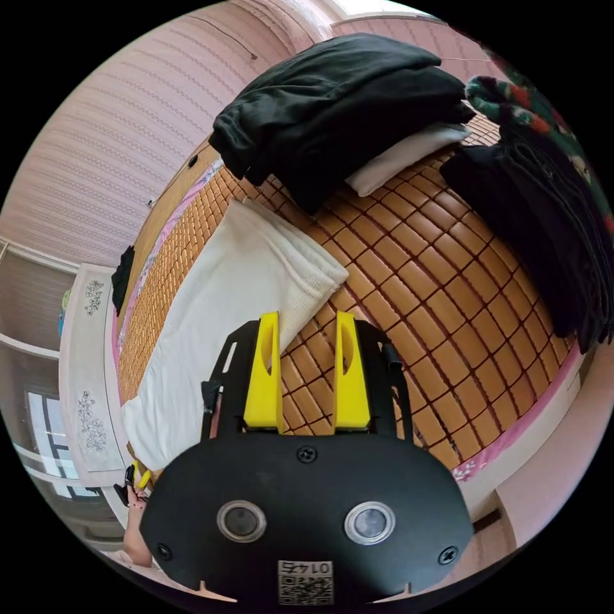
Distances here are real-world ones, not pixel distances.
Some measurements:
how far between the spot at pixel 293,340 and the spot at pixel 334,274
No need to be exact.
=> Roughly 9 centimeters
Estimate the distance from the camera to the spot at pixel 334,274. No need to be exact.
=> Roughly 18 centimeters
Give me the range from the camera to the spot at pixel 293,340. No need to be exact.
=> Roughly 21 centimeters
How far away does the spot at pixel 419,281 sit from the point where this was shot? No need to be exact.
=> Roughly 15 centimeters
